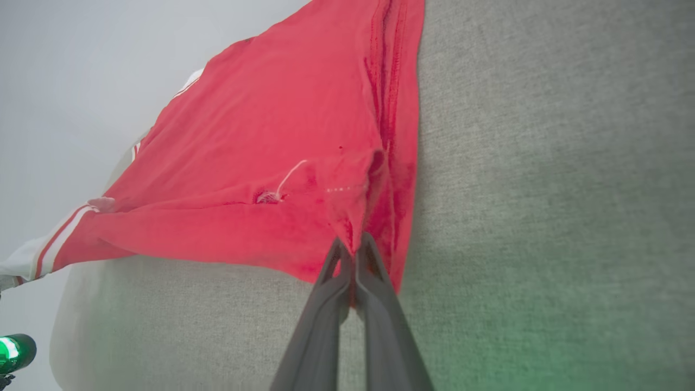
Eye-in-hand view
How far back from the lens is the spot at pixel (x=437, y=229)?
[1] 7 cm
[2] 12 cm
2
Would you say the spot at pixel (x=234, y=71) or the spot at pixel (x=449, y=34) is farther from the camera?
[1] the spot at pixel (x=449, y=34)
[2] the spot at pixel (x=234, y=71)
2
Next, the distance between the spot at pixel (x=154, y=363) and the spot at pixel (x=249, y=144).
[1] 56 cm
[2] 12 cm
[3] 33 cm
[4] 20 cm
4
Which is closest to the camera between the spot at pixel (x=154, y=363) and the spot at pixel (x=475, y=70)?
[1] the spot at pixel (x=154, y=363)
[2] the spot at pixel (x=475, y=70)
2
depth of the spot at pixel (x=249, y=144)
[1] 14 cm
[2] 21 cm
2
The spot at pixel (x=484, y=36) — depth?
[1] 28 cm
[2] 15 cm
2
Taking depth into account, what's the distance between the spot at pixel (x=484, y=36) and the spot at pixel (x=234, y=71)?
[1] 40 cm
[2] 25 cm
[3] 15 cm
2
